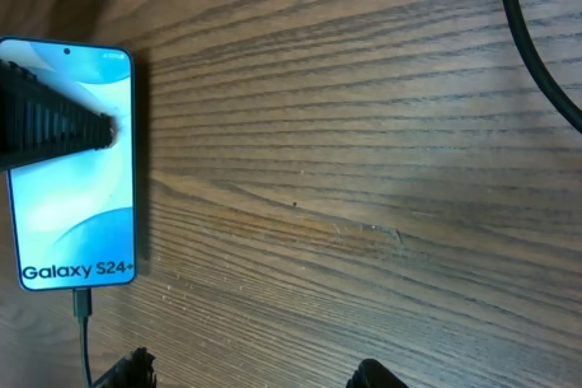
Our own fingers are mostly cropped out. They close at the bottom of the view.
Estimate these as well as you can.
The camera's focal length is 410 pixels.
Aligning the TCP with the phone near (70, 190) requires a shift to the left.
